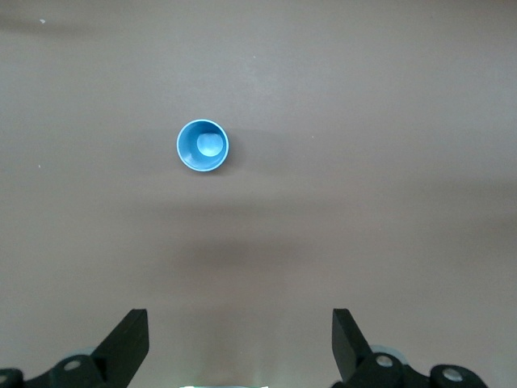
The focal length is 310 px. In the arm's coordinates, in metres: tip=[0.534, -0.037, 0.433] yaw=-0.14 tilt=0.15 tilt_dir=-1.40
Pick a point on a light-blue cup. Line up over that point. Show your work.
Light-blue cup: at (203, 145)
Where the gripper would land: (244, 177)
Gap right in the image ≈ -0.072 m
Gap up in the image ≈ 0.064 m
Image right, in the arm's axes = (cos(yaw), sin(yaw)) = (cos(-0.14), sin(-0.14)) = (0.990, -0.140)
Image up, in the arm's axes = (-sin(yaw), cos(yaw)) = (0.140, 0.990)
Move = gap right * image right + gap up * image up = -0.072 * (0.990, -0.140) + 0.064 * (0.140, 0.990) = (-0.062, 0.073) m
Goal = tip + move = (0.534, -0.037) + (-0.062, 0.073) = (0.472, 0.036) m
Distance to move = sqrt((-0.062)^2 + 0.073^2) = 0.096 m
Lined up before moving (within 0.02 m)? 0.096 >= 0.02, so no
